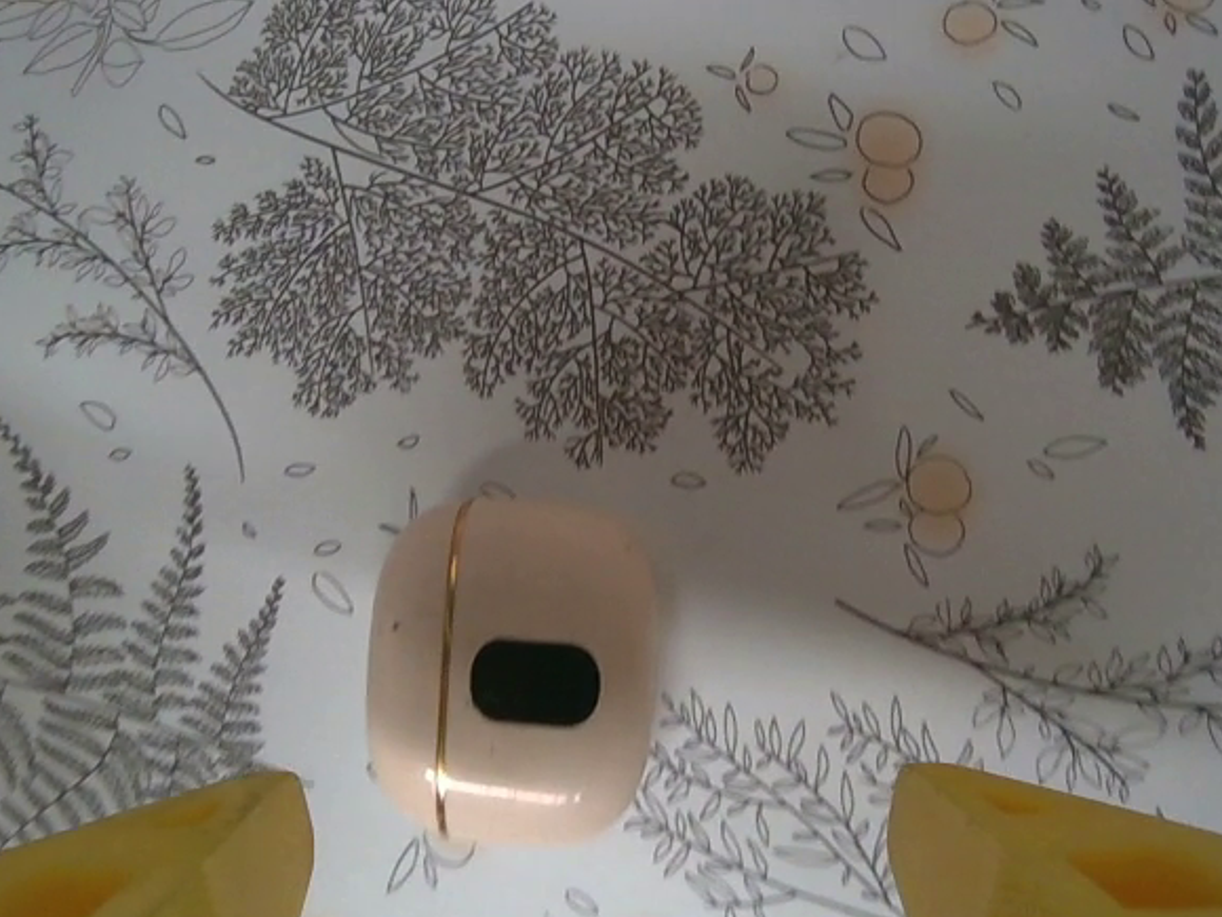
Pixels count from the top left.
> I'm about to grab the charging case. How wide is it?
Roughly 0.044 m
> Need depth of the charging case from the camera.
Roughly 0.120 m
